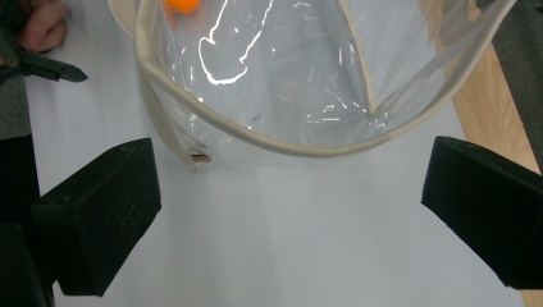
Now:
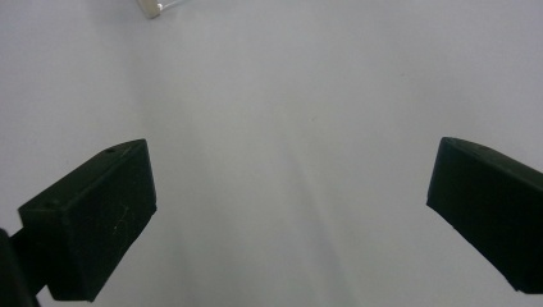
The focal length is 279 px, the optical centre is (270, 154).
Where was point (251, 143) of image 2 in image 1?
[245, 278]
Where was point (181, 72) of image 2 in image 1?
[205, 216]
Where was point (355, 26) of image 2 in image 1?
[333, 201]
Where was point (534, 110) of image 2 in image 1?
[437, 285]
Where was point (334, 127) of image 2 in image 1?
[303, 276]
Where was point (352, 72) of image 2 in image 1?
[323, 237]
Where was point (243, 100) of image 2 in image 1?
[245, 245]
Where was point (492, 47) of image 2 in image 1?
[422, 234]
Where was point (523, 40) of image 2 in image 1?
[444, 232]
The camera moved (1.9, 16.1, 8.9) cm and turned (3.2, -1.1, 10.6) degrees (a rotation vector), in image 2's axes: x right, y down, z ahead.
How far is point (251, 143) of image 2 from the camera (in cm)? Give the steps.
Match in image 1: (245, 278)
Lens distortion: small
Without the rotation = (245, 278) rotated by (-3.2, 1.1, -10.6) degrees = (275, 299)
Disparity in y = 299 − 143 = 156 px
Pixels from centre = 299 − 154 = 145 px
Depth = (focal length × move down − pixels from centre × move ahead) ÷ disparity = (279 × 16.1 − 145 × 8.9) ÷ 156 = (4491.9 − 1290.5) ÷ 156 = 3201.4 ÷ 156 = 20.5 cm
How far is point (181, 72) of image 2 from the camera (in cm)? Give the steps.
Match in image 1: (205, 216)
Lens distortion: small
Without the rotation = (205, 216) rotated by (-3.2, 1.1, -10.6) degrees = (224, 243)
Disparity in y = 243 − 72 = 171 px
Pixels from centre = 243 − 154 = 89 px
Depth = (focal length × move down − pixels from centre × move ahead) ÷ disparity = (279 × 16.1 − 89 × 8.9) ÷ 171 = (4491.9 − 792.1) ÷ 171 = 3699.8 ÷ 171 = 21.6 cm
